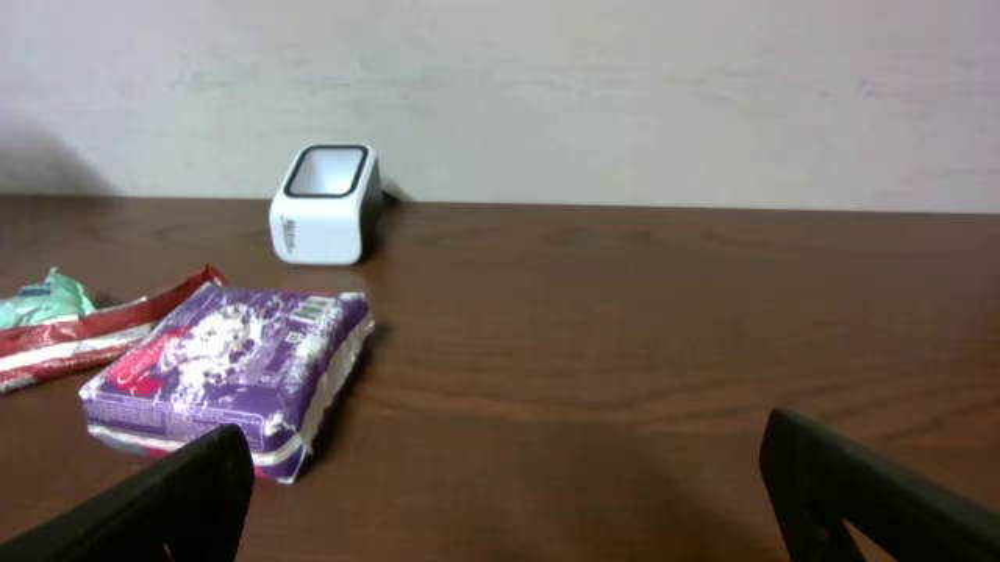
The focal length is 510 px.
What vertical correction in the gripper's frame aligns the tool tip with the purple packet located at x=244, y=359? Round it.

Shift 9 cm down.

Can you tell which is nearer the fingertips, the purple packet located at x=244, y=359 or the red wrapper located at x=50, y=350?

The purple packet is nearer.

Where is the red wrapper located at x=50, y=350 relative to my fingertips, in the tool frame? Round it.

It's 31 cm to the left, 12 cm down and 22 cm forward.

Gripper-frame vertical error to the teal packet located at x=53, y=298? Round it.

The up/down move of the end effector in its own frame that lines it up with the teal packet located at x=53, y=298 is 10 cm down.

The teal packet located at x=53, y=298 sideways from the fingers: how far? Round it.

From here, 33 cm to the left.

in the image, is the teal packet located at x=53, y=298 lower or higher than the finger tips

The teal packet located at x=53, y=298 is higher in the image.

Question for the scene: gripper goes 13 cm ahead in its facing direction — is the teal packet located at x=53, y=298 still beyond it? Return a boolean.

True

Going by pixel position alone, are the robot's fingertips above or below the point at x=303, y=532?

The robot's fingertips appear above the point at x=303, y=532 in the image.

